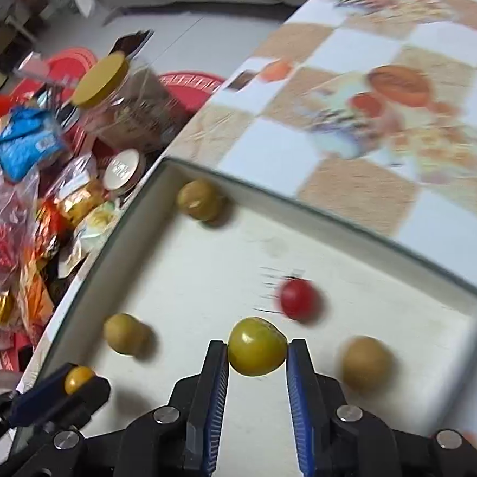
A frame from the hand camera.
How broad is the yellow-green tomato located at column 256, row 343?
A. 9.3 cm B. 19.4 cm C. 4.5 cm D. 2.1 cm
D

